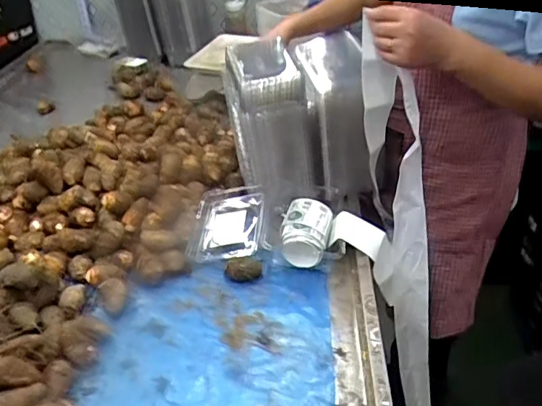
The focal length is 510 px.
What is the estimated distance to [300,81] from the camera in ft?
2.731

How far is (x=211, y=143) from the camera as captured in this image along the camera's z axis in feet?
3.687

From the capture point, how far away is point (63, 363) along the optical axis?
65.0 cm

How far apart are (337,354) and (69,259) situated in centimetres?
44.7

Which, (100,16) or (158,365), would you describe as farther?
(100,16)

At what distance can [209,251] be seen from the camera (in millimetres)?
848

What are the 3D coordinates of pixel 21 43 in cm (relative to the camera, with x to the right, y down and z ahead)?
(-84.3, -53.8, 173.2)

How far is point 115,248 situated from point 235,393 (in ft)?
1.082

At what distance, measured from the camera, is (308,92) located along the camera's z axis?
831 mm

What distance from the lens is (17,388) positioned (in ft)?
1.999

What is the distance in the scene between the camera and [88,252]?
849mm

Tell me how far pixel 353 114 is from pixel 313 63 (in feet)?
0.377

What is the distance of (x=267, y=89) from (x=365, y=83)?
0.155 meters

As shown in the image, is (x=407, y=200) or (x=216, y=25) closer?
(x=407, y=200)

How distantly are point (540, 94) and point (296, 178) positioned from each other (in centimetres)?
39.6

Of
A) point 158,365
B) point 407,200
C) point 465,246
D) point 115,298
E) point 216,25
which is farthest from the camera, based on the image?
point 216,25

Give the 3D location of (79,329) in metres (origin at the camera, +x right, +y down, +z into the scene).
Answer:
(-0.260, 0.172, 0.697)

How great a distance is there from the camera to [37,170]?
2.985 feet

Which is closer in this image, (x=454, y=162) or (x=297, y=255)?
(x=297, y=255)

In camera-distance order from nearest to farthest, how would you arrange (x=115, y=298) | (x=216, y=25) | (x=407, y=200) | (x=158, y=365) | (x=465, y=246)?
(x=158, y=365) → (x=115, y=298) → (x=407, y=200) → (x=465, y=246) → (x=216, y=25)

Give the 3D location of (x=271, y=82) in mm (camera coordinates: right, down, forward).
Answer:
(1, -188, 802)

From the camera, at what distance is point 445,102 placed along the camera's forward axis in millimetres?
809

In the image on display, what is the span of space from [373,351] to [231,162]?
51.8 cm
